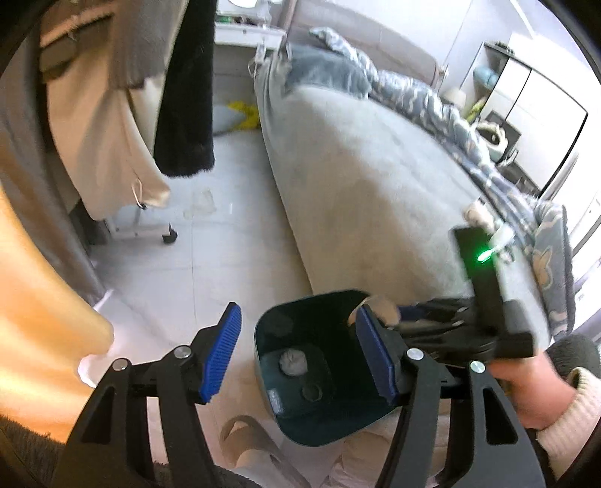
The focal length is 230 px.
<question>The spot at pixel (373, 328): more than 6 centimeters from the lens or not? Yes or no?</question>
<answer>Yes.</answer>
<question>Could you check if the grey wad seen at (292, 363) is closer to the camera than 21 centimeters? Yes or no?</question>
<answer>No.</answer>
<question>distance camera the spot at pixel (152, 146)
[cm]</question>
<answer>32.8</answer>
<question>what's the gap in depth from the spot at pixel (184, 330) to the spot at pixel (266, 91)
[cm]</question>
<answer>49.2</answer>
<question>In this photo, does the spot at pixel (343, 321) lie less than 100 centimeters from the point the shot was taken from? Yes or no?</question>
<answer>Yes.</answer>
